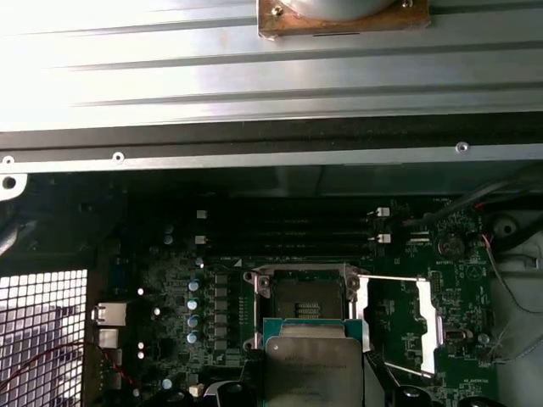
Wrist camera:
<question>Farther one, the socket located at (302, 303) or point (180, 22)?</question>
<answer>I think point (180, 22).</answer>
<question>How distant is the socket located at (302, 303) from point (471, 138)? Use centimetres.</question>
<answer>Roughly 18.0 cm in a straight line.</answer>
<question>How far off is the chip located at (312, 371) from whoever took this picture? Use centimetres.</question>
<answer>Estimated at 13.7 cm.</answer>
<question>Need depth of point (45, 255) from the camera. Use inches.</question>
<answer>Estimated at 7.9 in.</answer>
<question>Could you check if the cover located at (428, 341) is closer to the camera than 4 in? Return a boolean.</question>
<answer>false</answer>
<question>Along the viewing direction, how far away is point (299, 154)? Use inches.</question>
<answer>Estimated at 5.2 in.</answer>
